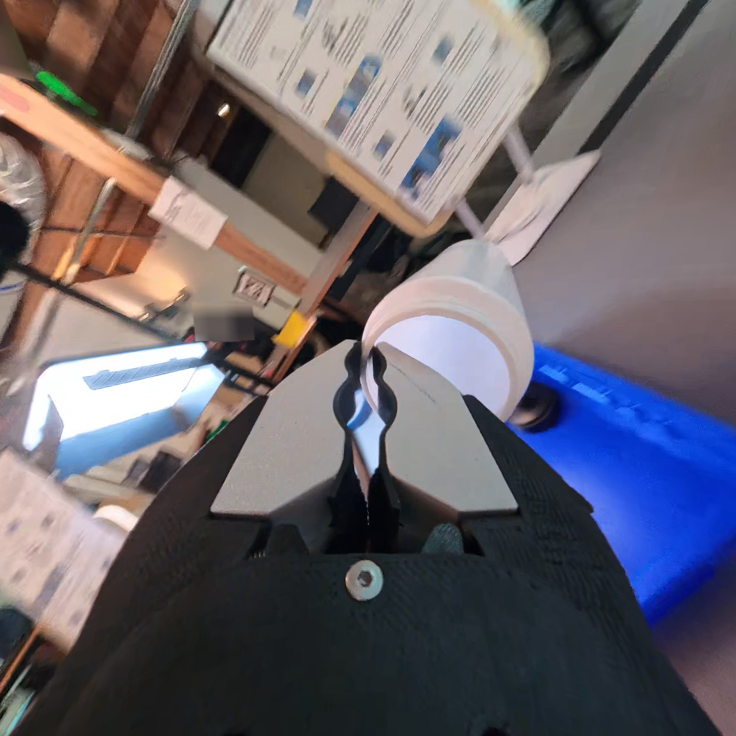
What's the camera depth reading for the surface at (145, 106) in m?
approximately 3.451 metres
Can you tell me whether the surface at (489, 42) or the surface at (257, 248) is closer to the camera?
the surface at (489, 42)
What's the depth to the surface at (444, 28) in m?
approximately 0.470 metres
What depth does the camera see the surface at (687, 255) at in m?
approximately 0.334 metres
farther from camera: the surface at (62, 242) or the surface at (317, 421)?
the surface at (62, 242)
